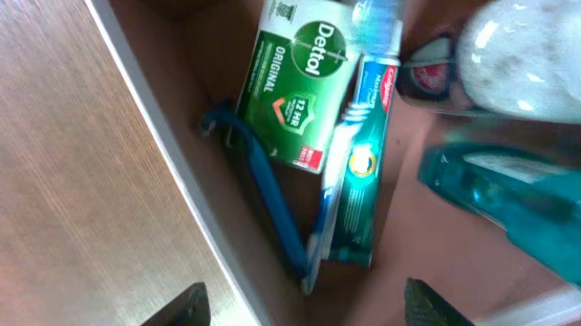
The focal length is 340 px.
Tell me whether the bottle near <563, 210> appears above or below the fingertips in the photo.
above
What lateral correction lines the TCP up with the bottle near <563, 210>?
right 8 centimetres
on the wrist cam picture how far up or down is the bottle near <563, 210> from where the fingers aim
up 2 centimetres
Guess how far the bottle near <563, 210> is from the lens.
10 centimetres
